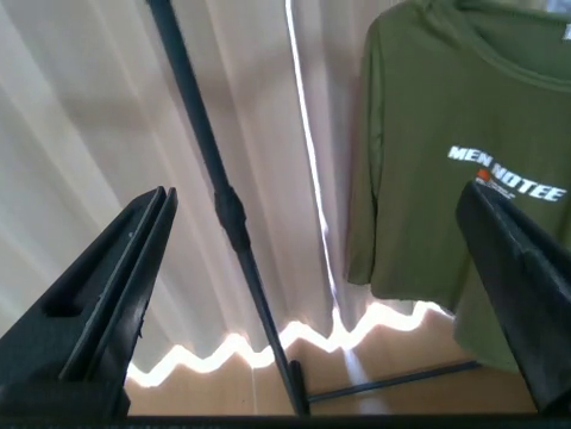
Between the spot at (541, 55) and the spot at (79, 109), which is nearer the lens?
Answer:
the spot at (541, 55)
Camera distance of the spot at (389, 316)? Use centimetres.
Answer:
about 115.5 centimetres
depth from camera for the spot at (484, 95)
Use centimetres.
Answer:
about 39.4 centimetres
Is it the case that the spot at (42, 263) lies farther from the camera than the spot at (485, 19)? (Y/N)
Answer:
Y
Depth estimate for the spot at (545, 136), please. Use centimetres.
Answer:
about 37.5 centimetres
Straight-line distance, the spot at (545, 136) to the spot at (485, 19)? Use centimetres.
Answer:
about 12.5 centimetres
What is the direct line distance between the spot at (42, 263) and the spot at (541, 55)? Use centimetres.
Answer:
about 91.5 centimetres
